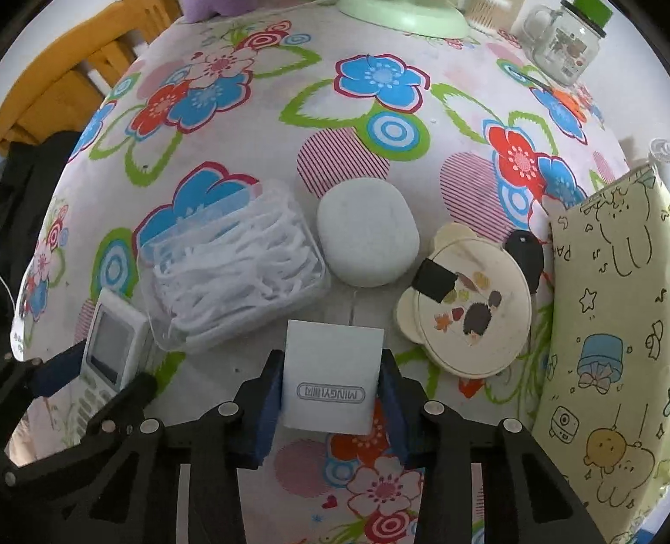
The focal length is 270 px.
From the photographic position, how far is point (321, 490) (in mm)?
98

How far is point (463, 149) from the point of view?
144 millimetres

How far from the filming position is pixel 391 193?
0.403ft

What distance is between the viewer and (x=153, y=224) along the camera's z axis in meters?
0.128

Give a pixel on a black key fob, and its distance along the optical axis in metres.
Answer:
(524, 253), 0.129 metres

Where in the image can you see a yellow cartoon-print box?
(614, 340)

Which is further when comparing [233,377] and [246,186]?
[246,186]

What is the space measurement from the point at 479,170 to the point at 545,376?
130 mm

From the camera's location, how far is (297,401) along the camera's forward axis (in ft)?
0.317

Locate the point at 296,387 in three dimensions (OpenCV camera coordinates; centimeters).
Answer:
(-1.5, 4.6, 9.8)

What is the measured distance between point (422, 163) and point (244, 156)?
0.334ft

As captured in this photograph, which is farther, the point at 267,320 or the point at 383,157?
the point at 383,157

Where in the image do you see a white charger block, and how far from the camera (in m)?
(332, 375), 0.099 m

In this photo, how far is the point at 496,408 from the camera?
10.8 cm

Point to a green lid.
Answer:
(593,8)

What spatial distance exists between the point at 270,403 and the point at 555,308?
162mm

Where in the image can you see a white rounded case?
[367,232]

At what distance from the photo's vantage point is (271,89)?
15.4 centimetres

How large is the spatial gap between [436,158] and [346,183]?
61 millimetres

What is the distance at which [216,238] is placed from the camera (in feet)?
0.383

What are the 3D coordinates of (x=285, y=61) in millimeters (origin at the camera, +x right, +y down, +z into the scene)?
(-38, -170, 163)

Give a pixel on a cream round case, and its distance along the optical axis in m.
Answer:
(467, 309), 0.115 m

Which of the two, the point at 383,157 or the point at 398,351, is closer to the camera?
the point at 398,351
